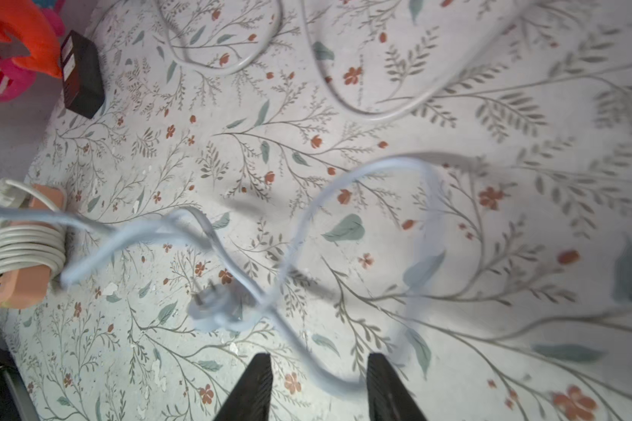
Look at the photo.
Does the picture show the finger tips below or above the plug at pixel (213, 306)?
The finger tips appear below the plug at pixel (213, 306) in the picture.
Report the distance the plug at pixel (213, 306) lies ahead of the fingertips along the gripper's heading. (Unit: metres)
Still 0.104 metres.
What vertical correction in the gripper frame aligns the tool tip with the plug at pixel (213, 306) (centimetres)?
It's 7.0 centimetres down.
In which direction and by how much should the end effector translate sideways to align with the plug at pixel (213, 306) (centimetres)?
Should be 9.2 centimetres to the left.
